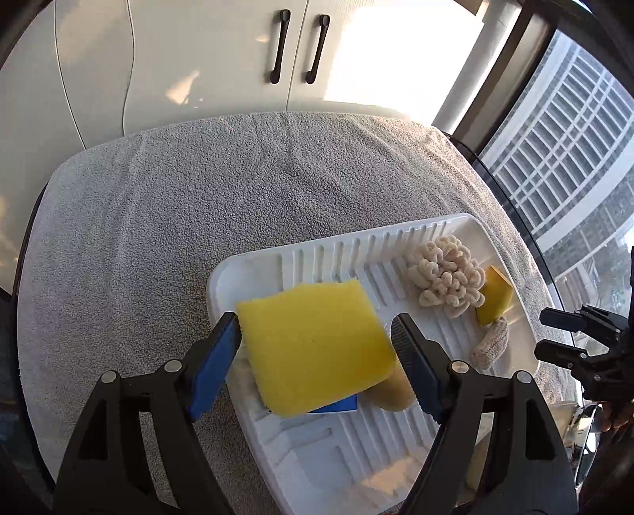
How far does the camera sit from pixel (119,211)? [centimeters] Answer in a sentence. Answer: Measured from the camera, pixel (119,211) is 17.8cm away.
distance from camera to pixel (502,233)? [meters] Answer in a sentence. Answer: The camera is separated from pixel (502,233) by 0.279m.
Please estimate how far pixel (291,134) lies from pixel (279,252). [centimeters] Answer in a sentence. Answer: The real-world distance between pixel (291,134) and pixel (279,252) is approximately 18.8cm.
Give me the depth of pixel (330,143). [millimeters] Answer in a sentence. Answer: Relative to the camera, pixel (330,143) sits at a depth of 285mm.
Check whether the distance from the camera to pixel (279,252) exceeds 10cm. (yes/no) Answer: yes
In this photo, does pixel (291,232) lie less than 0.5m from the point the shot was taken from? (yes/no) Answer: yes
